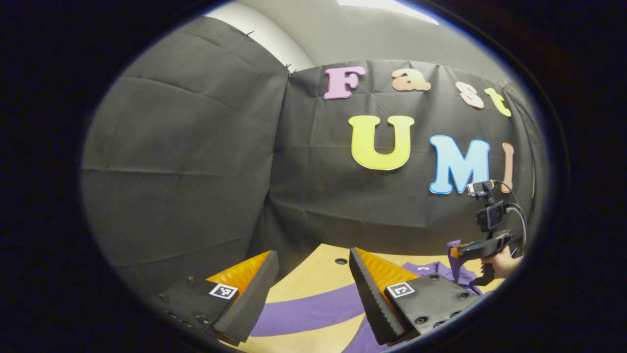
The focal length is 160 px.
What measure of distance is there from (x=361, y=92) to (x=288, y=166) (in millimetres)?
769

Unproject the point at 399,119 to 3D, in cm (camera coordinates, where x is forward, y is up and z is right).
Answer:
(73.7, 38.7, 49.4)

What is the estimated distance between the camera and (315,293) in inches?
14.69

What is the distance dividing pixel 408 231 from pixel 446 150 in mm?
514

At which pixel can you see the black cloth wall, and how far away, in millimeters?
(196, 171), 559 millimeters

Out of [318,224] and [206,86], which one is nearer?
[206,86]

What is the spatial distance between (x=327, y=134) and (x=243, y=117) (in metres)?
0.534

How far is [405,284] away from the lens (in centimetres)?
6.3

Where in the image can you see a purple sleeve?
[308, 311]

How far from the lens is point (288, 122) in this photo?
1.082 m

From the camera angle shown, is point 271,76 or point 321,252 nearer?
point 321,252

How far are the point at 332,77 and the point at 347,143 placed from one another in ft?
2.234

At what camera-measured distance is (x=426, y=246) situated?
59.6cm

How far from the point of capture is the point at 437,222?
583 millimetres

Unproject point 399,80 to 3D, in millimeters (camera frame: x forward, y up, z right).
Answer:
(735, 762, 583)

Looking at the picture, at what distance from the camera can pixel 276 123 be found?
1101mm

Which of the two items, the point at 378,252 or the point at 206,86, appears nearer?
the point at 206,86

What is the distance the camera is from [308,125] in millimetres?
1011

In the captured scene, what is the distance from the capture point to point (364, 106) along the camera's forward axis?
2.797 feet
